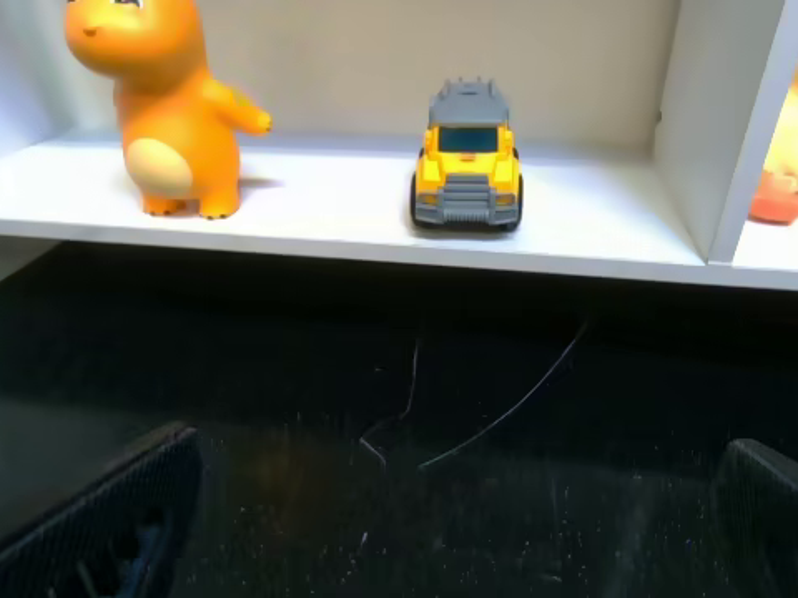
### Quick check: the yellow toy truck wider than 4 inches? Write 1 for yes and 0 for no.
0

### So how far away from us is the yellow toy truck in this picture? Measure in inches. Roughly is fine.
11 inches

